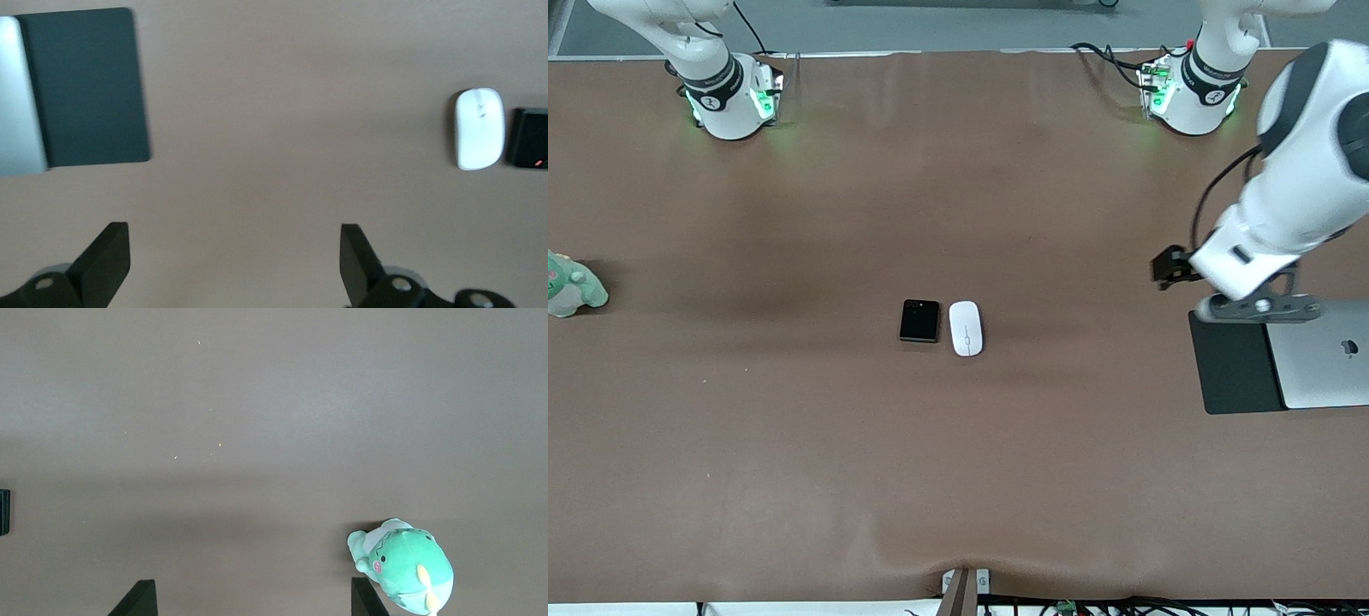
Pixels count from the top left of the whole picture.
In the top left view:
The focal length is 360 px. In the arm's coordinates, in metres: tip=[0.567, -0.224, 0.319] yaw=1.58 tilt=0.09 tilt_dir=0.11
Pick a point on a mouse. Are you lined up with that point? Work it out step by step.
Mouse: pixel (478, 127)
Where the gripper would land: (247, 111)
Error right in the image ~ 0.305 m
Error up in the image ~ -0.024 m
Image right, in the arm's axes = (cos(yaw), sin(yaw)) = (cos(1.58), sin(1.58)) = (-0.009, 1.000)
Image up, in the arm's axes = (-sin(yaw), cos(yaw)) = (-1.000, -0.009)
Move = error right * image right + error up * image up = 0.305 * (-0.009, 1.000) + (-0.024) * (-1.000, -0.009) = (0.021, 0.305) m
Goal = tip + move = (0.567, -0.224) + (0.021, 0.305) = (0.588, 0.081) m
Length of the move = sqrt(0.021**2 + 0.305**2) = 0.306 m
Lined up (within 0.02 m)? 0.306 >= 0.02, so no
